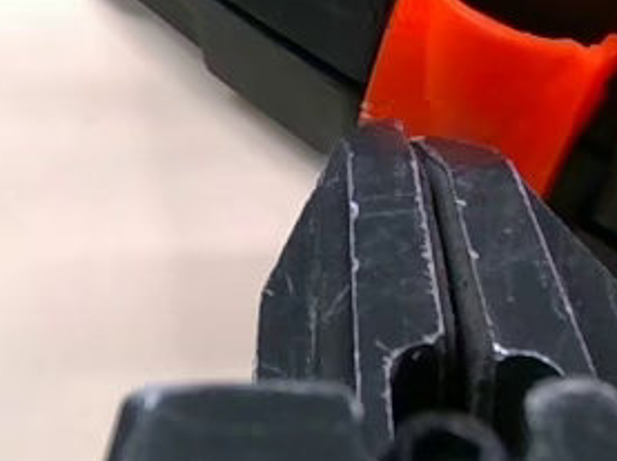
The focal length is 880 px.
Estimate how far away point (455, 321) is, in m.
0.066
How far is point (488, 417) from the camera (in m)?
0.062
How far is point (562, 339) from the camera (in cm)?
6.2
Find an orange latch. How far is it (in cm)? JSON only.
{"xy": [506, 63], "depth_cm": 10.3}
